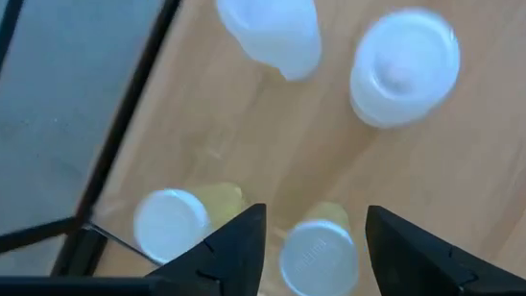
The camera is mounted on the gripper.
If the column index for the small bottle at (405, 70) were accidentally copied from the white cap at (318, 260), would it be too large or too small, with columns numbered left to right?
too small

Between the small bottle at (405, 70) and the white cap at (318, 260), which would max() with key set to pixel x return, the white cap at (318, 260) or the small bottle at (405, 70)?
the small bottle

